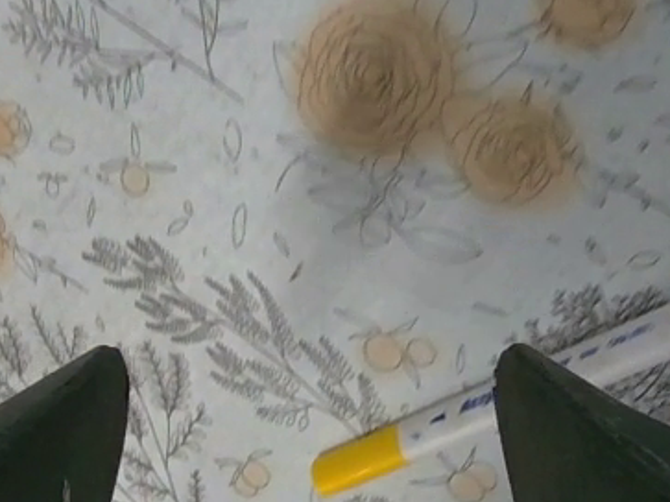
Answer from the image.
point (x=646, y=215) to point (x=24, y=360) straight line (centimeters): 20
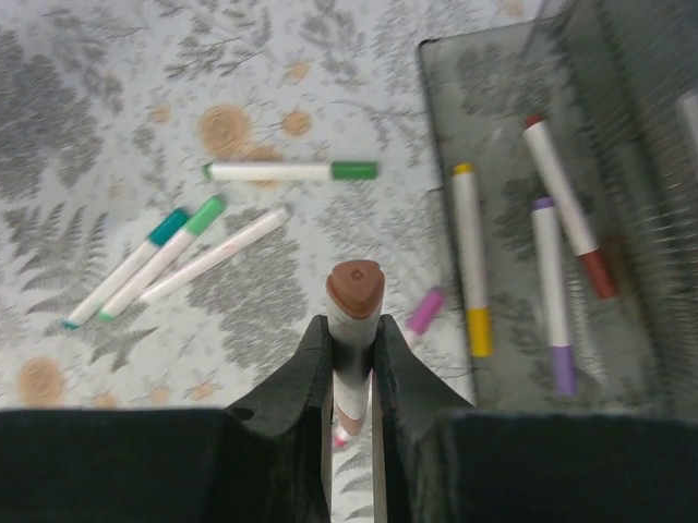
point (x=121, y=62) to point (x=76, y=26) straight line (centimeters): 5
